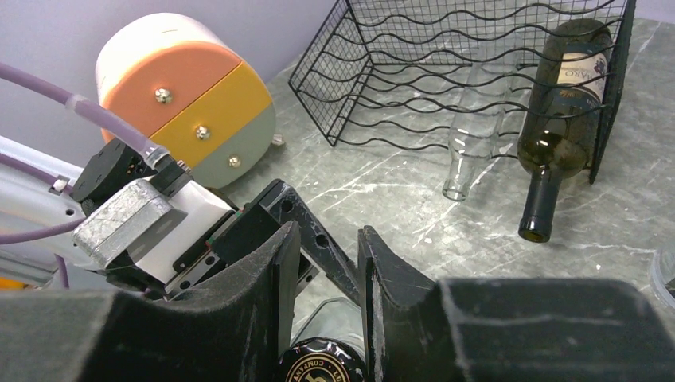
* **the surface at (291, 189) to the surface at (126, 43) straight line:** 43.5 cm
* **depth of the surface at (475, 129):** 44.8 cm
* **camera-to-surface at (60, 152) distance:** 61.5 cm
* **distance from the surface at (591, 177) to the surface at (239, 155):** 49.3 cm
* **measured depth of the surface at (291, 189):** 21.4 cm
